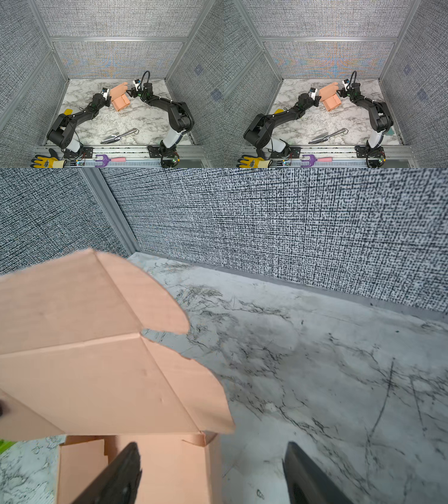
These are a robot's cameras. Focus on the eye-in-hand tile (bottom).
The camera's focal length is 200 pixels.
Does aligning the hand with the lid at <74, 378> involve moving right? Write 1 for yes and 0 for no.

0

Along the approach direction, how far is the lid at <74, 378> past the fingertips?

The lid at <74, 378> is 0.049 metres ahead.

